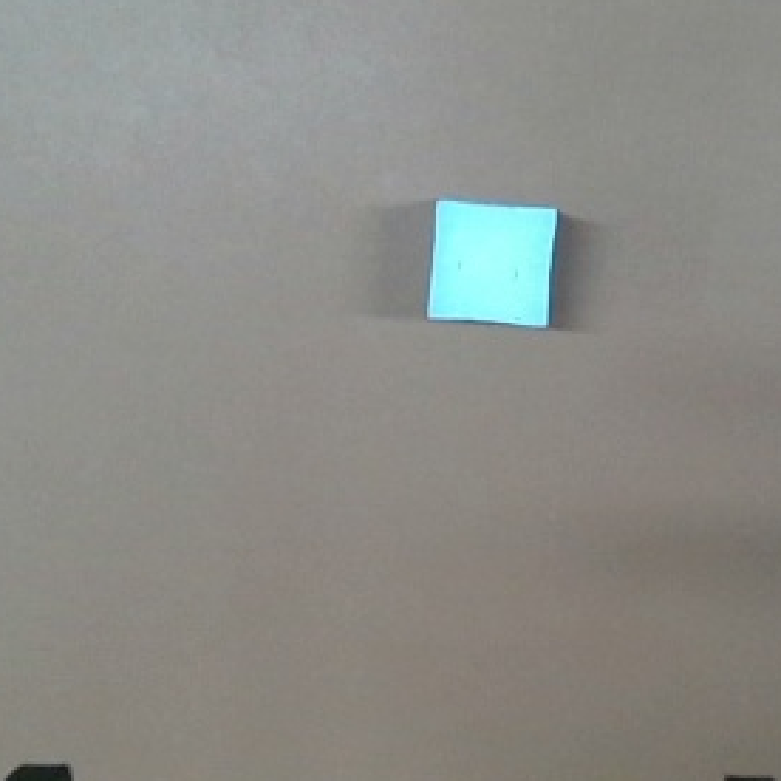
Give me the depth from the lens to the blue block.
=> 0.555 m
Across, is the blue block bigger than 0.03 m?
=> yes
